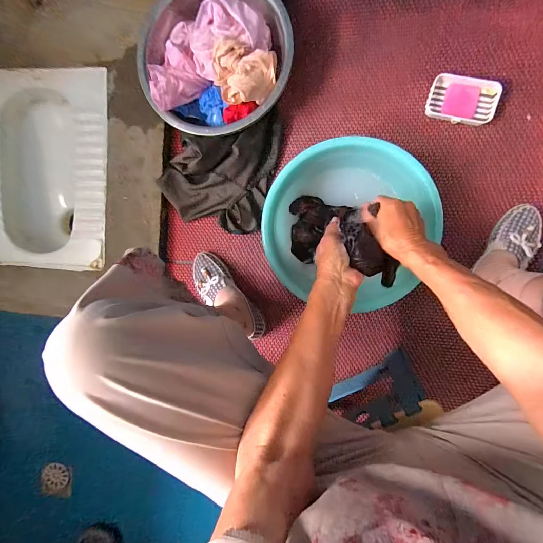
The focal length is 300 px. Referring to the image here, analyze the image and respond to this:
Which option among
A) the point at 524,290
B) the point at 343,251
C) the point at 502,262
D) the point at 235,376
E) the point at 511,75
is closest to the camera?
the point at 235,376

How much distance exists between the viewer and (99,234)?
0.728 meters

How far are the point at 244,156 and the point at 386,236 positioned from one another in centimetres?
38.1

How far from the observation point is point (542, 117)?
0.580m

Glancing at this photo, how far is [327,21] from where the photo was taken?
64.5 cm

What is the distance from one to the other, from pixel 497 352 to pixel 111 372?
15.25 inches

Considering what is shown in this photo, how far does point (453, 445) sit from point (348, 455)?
0.151 meters

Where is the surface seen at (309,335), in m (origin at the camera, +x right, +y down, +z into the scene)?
(0.048, 0.081, 0.371)

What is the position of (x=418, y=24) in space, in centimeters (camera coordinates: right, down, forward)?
(30.6, -51.5, 62.0)

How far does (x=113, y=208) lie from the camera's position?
72.0 centimetres

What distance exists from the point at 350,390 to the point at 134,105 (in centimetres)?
79.2

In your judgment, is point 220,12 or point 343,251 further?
point 220,12

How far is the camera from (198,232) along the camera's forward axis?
734 mm

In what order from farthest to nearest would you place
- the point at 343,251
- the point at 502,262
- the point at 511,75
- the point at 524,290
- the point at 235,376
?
1. the point at 511,75
2. the point at 502,262
3. the point at 524,290
4. the point at 343,251
5. the point at 235,376

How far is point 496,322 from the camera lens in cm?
31.3

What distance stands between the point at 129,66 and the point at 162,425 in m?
0.761

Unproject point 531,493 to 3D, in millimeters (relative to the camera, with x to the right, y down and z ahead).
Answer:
(285, 243, 325)

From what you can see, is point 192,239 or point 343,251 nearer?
point 343,251

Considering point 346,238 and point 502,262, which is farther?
point 502,262

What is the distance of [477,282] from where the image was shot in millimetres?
337

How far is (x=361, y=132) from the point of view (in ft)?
2.233

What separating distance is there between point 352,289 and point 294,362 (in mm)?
132

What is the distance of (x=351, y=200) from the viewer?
647 mm
